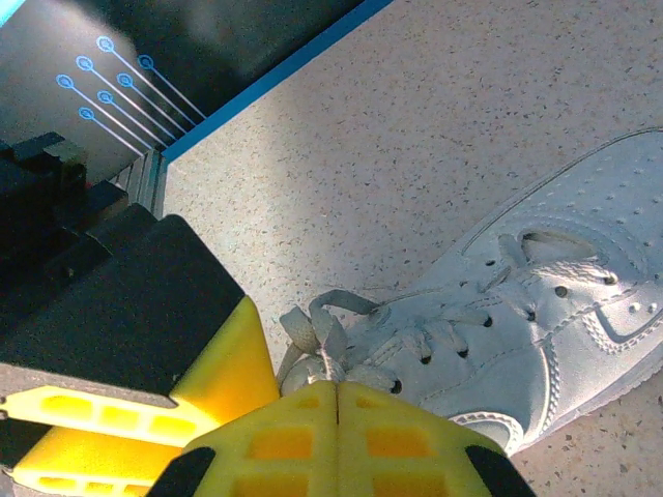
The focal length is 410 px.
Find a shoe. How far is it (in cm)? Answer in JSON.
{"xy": [530, 326], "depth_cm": 13.0}
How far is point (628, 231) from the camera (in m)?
0.136
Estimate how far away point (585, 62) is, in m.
0.255
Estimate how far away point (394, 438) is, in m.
0.072
